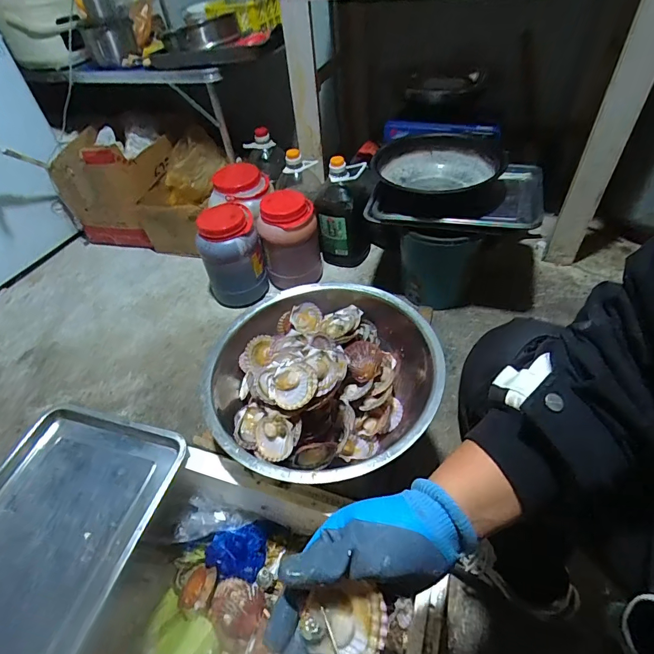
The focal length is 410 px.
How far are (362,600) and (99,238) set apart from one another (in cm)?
169.2

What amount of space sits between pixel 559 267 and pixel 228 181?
3.425 feet

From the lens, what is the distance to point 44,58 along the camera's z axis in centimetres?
139.0

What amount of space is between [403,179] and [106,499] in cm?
101.5

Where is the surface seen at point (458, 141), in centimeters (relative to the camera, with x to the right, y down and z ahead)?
(35.9, -50.9, 112.0)

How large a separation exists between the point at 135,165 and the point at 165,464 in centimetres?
119.1

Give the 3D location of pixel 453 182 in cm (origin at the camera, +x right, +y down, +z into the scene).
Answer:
(35.0, -40.1, 113.5)

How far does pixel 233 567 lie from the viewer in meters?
0.605

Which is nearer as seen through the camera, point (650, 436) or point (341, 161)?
point (650, 436)

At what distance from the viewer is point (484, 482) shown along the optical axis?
0.327 m

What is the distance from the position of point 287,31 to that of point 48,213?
1072 mm

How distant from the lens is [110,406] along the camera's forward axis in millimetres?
1065

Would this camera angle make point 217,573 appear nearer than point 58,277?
Yes

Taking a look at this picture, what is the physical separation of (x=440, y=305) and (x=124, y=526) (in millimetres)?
989

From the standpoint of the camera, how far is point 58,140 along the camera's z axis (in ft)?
5.104

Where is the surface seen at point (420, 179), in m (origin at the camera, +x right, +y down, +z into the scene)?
(0.263, -0.418, 1.157)

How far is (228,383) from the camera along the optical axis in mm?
738

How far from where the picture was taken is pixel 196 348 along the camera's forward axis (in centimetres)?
121.0

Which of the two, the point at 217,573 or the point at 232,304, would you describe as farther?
the point at 232,304

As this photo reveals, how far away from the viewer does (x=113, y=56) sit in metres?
1.367

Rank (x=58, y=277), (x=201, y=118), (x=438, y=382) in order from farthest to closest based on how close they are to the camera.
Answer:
(x=58, y=277) > (x=201, y=118) > (x=438, y=382)

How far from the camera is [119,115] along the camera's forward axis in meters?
1.552

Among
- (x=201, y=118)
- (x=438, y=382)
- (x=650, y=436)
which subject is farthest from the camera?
(x=201, y=118)
